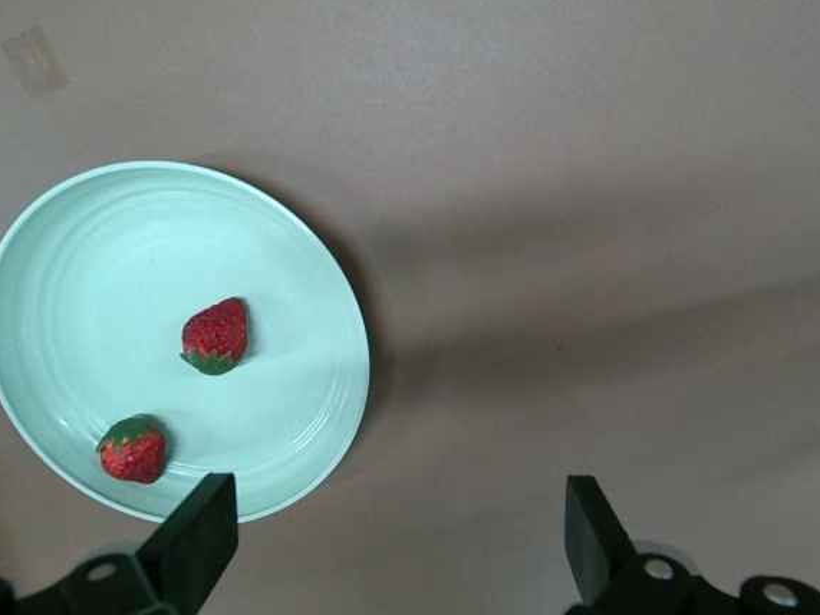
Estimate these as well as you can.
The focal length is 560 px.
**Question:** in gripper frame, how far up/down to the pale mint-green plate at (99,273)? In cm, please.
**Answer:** up 5.2 centimetres

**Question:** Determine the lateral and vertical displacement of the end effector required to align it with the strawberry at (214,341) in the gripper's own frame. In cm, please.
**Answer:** left 10.0 centimetres, up 2.1 centimetres

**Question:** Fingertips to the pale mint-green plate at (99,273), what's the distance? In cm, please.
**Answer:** 22.1 centimetres

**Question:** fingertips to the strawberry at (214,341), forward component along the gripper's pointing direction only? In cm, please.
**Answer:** 11.1 centimetres

